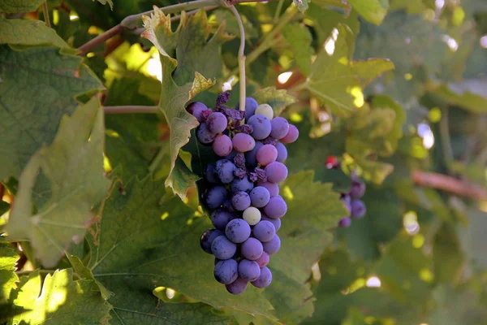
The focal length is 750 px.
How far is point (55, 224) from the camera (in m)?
0.426
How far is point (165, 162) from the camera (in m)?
0.648
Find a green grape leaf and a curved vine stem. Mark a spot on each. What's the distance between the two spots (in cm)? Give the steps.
Green grape leaf: at (158, 253), depth ≈ 54.5 cm
Curved vine stem: at (241, 58), depth ≈ 52.7 cm
Difference in the image plane ≈ 15.2 cm
Depth difference = 54.5 − 52.7 = 1.8 cm
Total distance = √(difference in the image plane² + depth difference²) = √(15.2² + 1.8²) = 15.3 cm
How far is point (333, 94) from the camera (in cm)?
63.3
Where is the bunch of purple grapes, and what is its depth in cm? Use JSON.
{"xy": [243, 188], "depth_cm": 49.0}
